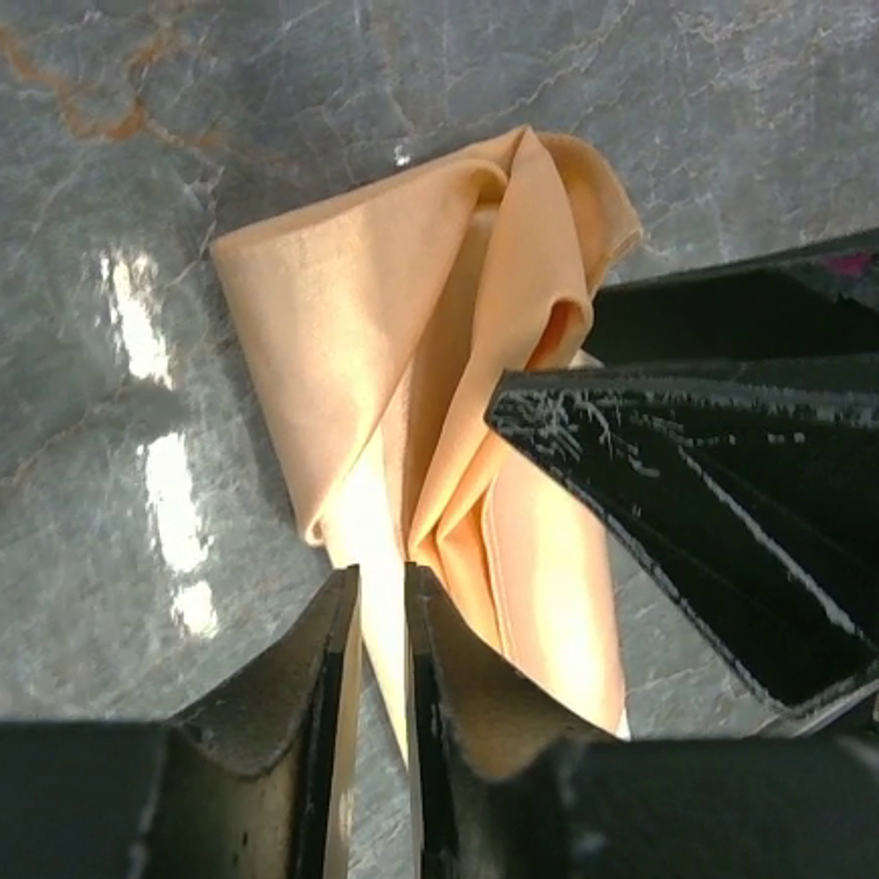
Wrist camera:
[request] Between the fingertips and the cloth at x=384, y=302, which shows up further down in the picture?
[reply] The fingertips.
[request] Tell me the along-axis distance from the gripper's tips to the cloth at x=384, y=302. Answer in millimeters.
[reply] 62
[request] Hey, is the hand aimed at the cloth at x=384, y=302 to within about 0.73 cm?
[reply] No.
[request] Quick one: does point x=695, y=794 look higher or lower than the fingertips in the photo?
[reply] Lower.
